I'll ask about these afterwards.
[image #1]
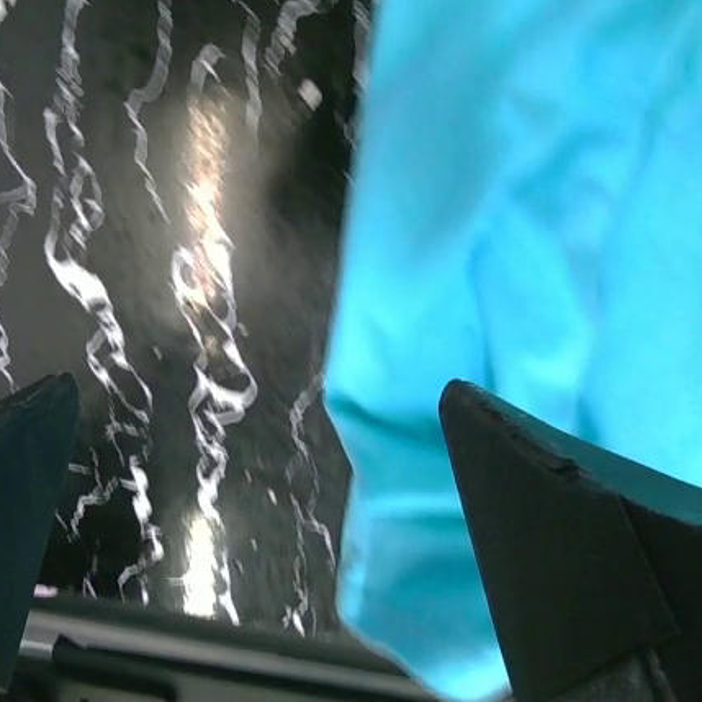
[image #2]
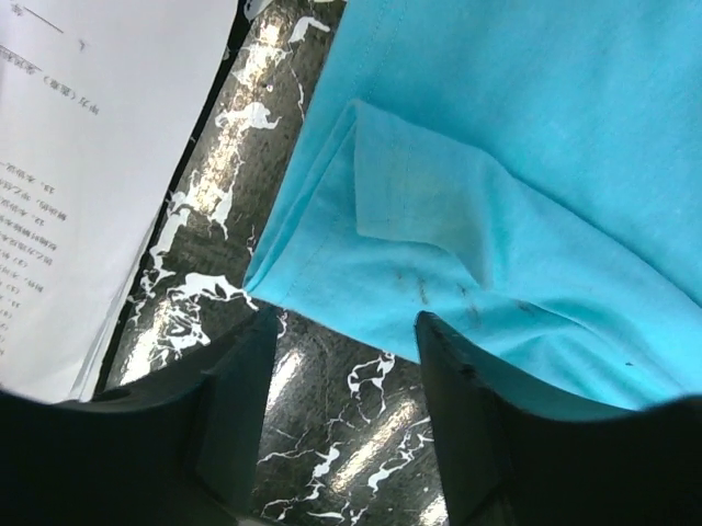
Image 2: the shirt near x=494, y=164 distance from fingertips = 73 millimeters
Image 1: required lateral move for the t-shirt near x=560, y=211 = right
